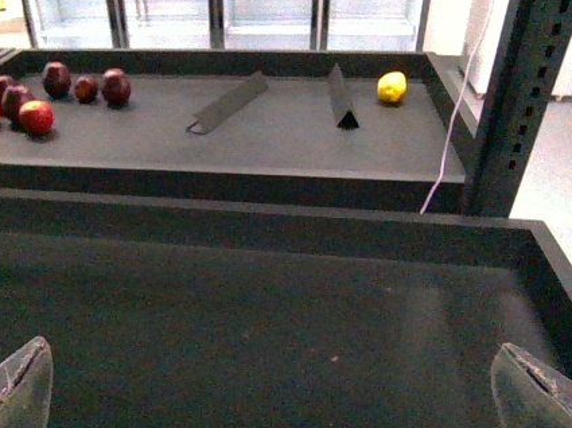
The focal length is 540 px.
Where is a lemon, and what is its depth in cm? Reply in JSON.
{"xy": [392, 88], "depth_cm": 129.4}
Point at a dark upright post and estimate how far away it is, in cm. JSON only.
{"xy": [536, 46], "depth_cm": 62.9}
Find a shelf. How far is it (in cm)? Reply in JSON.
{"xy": [202, 140], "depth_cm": 116.0}
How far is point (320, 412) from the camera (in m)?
0.575
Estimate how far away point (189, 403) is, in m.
0.589
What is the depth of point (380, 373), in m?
0.619
